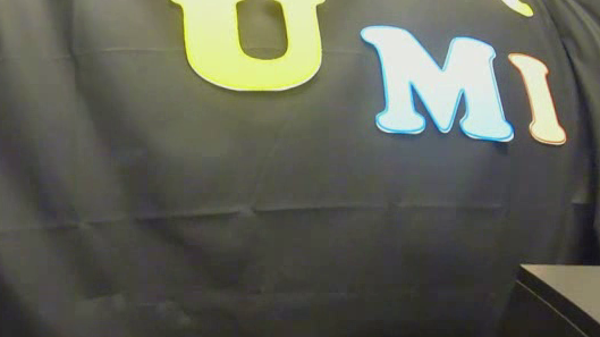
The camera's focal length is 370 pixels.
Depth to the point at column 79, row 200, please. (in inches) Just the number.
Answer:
23.2
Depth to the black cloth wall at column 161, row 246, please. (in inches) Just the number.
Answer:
25.8
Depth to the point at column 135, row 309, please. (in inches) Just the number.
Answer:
24.3
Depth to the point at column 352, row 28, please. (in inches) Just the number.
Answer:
31.4
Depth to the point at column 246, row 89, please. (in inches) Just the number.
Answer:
29.1
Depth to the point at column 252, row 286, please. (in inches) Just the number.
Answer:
27.7
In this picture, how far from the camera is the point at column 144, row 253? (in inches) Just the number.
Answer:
25.2
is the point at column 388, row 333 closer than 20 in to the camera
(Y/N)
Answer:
N
